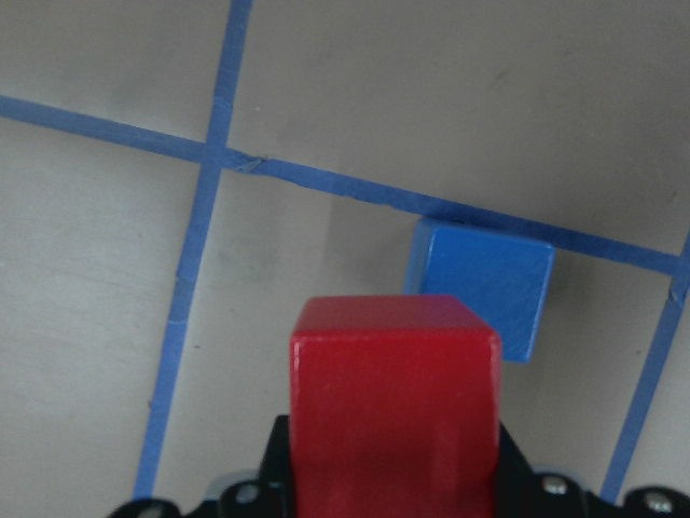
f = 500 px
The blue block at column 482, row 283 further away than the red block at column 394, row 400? Yes.
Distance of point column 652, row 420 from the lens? 258 mm.
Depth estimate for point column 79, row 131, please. 239 mm.
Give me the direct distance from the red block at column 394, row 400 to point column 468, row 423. 18 mm.
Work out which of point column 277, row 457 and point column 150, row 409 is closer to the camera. Point column 277, row 457.
